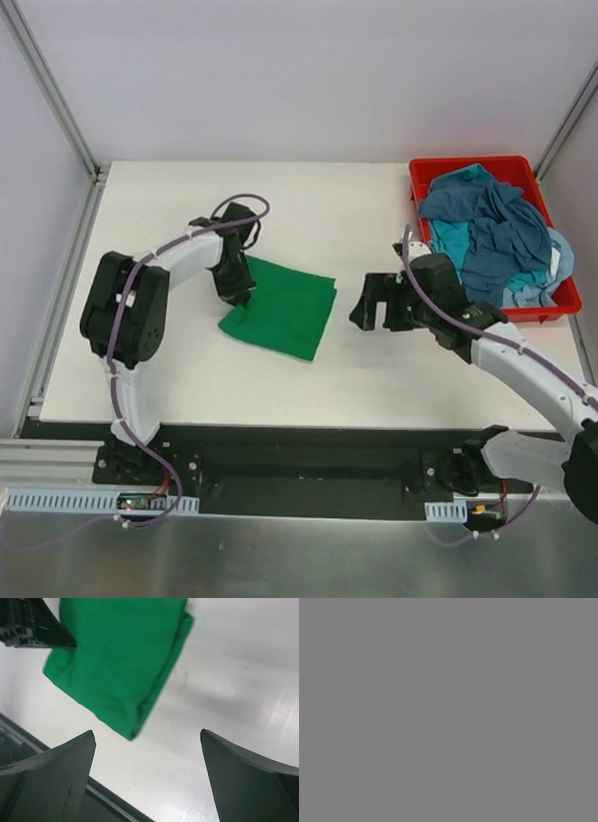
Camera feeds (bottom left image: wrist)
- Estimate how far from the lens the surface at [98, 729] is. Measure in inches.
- 12.7 in
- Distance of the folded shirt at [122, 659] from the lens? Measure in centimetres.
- 26.6 cm
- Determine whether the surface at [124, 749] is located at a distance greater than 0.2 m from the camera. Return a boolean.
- true
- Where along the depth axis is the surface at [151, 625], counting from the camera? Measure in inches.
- 9.5 in
